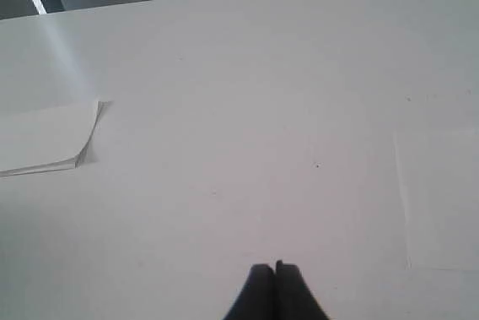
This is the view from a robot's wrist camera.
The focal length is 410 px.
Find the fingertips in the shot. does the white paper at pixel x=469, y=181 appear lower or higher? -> Higher.
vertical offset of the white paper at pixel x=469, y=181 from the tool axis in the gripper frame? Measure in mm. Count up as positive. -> -36
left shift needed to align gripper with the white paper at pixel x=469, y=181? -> No.
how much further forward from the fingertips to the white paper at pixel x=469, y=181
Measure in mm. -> 190
